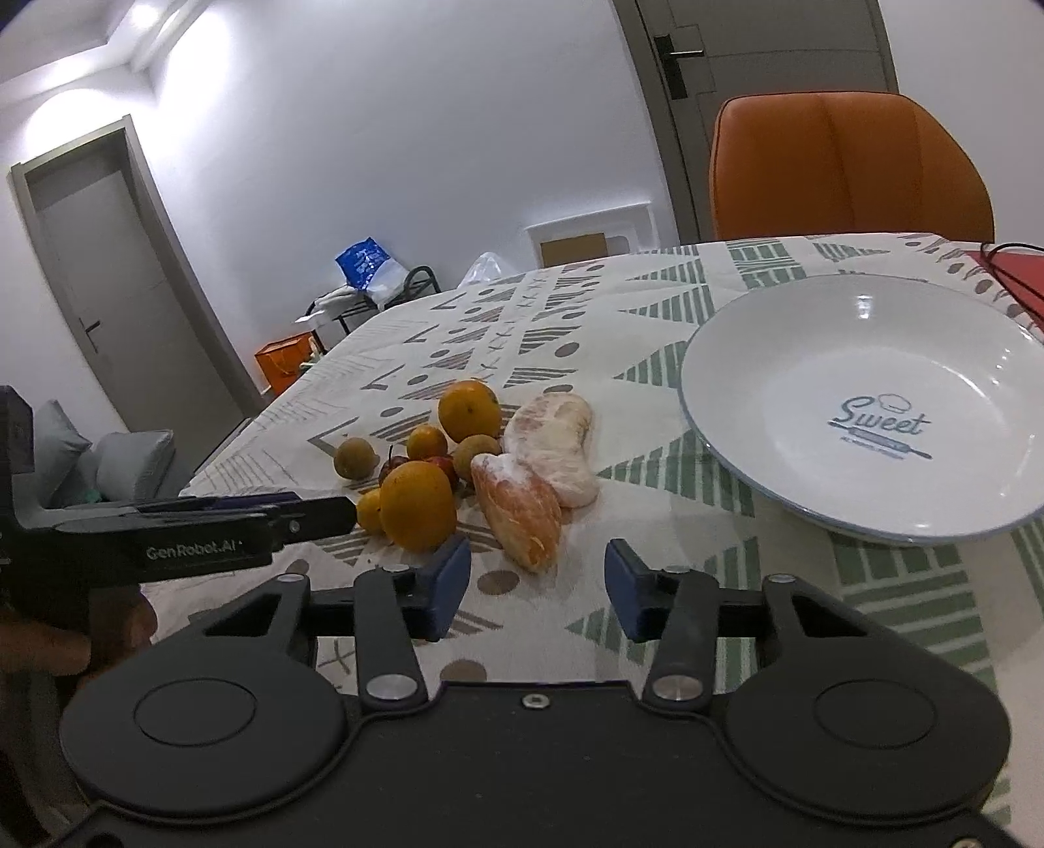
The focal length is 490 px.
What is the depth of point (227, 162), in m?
1.81
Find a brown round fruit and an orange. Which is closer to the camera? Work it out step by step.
Brown round fruit: pixel (357, 460), depth ≈ 29.8 cm
Orange: pixel (418, 507), depth ≈ 21.6 cm
Depths: 21.6 < 29.8
Answer: orange
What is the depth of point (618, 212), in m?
1.56
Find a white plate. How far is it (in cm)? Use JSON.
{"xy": [882, 408], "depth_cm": 20.1}
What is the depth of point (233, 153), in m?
1.77
